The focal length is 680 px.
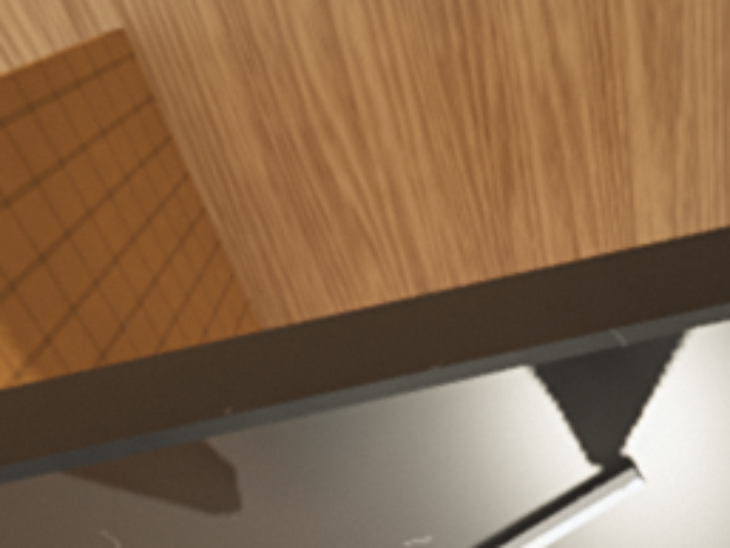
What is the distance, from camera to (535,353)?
10.4 cm

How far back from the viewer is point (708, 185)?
958 millimetres

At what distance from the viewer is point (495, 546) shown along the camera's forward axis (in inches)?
4.81

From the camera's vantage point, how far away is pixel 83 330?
0.677 m

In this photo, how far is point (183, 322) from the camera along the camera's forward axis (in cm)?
86.8

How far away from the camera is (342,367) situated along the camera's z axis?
116mm

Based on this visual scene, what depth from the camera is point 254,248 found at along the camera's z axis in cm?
105.6
